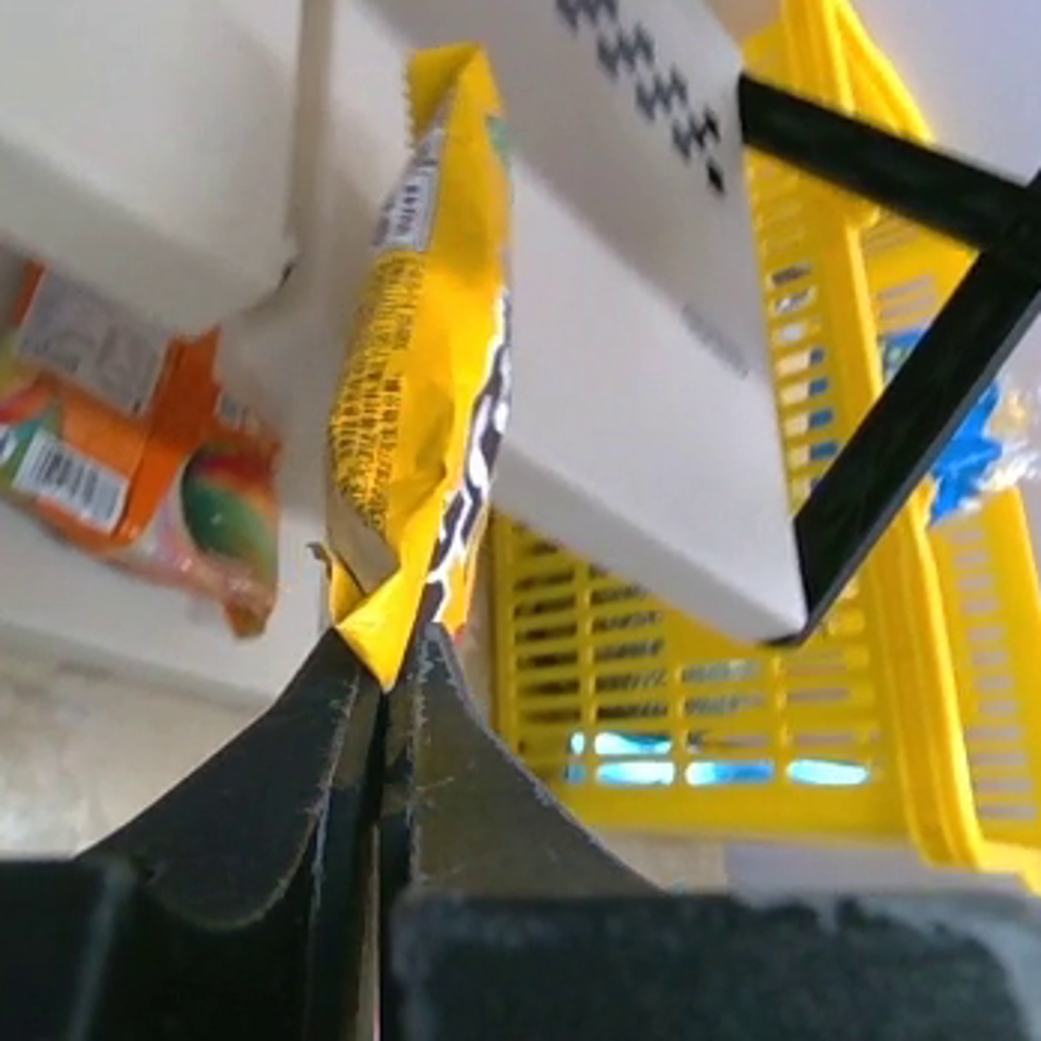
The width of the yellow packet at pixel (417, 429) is 2.2 cm.
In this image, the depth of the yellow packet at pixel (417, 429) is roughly 13.7 cm.
